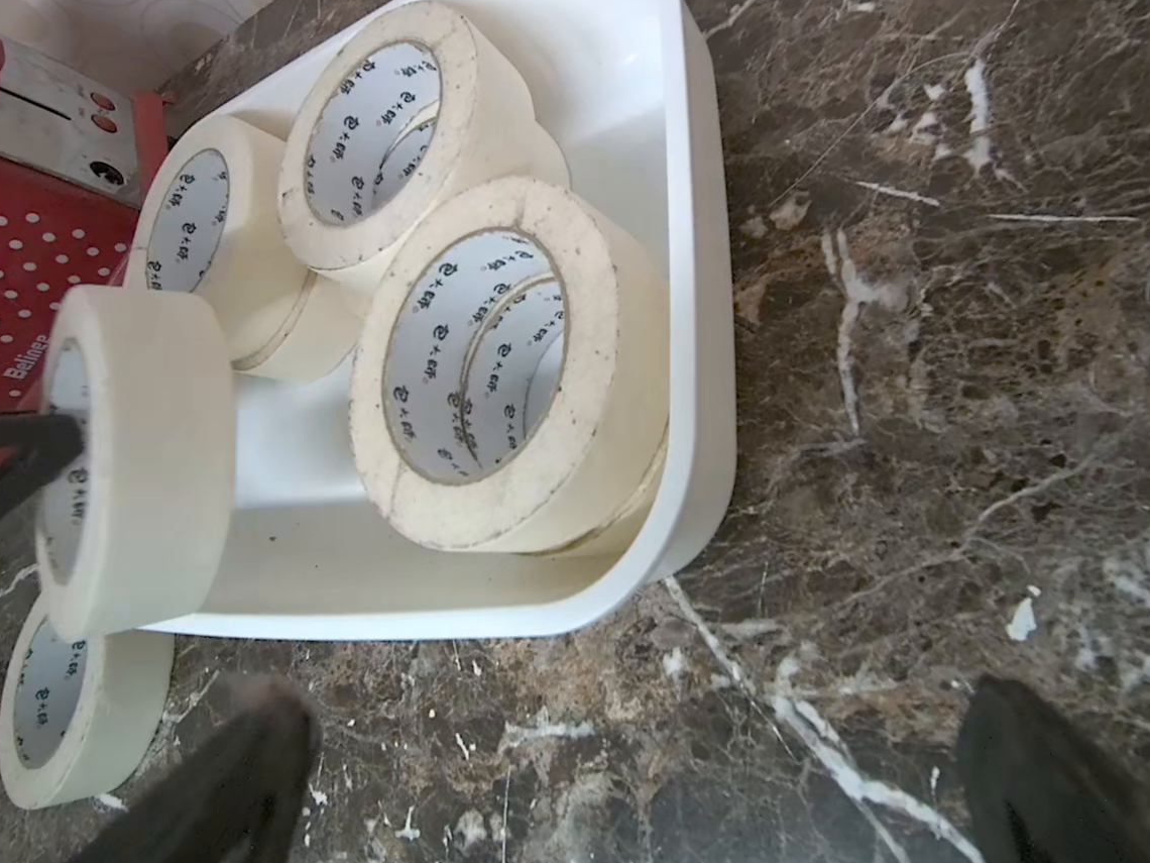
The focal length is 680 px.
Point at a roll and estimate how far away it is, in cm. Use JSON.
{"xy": [508, 368], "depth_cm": 28.3}
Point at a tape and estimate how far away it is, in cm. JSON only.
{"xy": [132, 520], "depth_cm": 21.4}
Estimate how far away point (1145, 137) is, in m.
0.21
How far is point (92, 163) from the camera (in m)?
0.46
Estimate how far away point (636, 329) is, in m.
0.20
